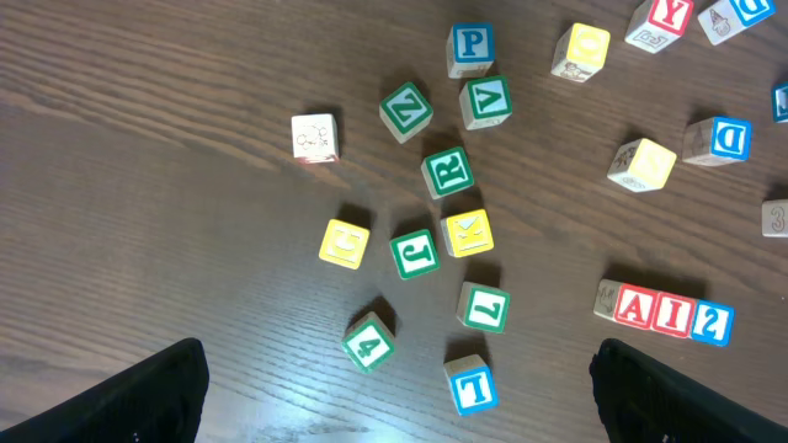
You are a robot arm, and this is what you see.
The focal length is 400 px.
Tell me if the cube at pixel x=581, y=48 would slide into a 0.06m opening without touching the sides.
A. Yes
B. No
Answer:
A
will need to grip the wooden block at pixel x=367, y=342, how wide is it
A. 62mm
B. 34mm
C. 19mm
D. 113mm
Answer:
B
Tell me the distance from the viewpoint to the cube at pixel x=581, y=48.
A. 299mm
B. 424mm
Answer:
A
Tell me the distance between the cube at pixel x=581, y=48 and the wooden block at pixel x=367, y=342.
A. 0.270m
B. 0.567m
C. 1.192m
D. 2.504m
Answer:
A
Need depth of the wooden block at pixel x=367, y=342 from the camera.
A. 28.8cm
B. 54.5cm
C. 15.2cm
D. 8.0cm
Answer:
A
